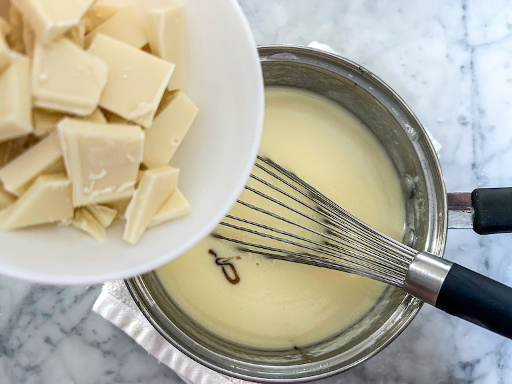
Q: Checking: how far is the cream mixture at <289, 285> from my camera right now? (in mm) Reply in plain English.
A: The cream mixture at <289, 285> has a depth from the camera of 347 millimetres.
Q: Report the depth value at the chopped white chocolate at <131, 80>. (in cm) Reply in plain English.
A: The chopped white chocolate at <131, 80> appears at a camera distance of 24.6 centimetres.
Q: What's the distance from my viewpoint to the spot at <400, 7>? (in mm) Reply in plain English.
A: The spot at <400, 7> appears at a camera distance of 401 millimetres.
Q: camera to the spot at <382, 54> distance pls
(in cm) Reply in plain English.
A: The estimated depth of the spot at <382, 54> from the camera is 39.6 centimetres.
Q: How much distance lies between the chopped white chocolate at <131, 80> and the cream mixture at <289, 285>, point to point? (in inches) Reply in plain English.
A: As the crow flies, the chopped white chocolate at <131, 80> to the cream mixture at <289, 285> is 6.6 inches.
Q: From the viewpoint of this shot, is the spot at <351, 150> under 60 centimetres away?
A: Yes.
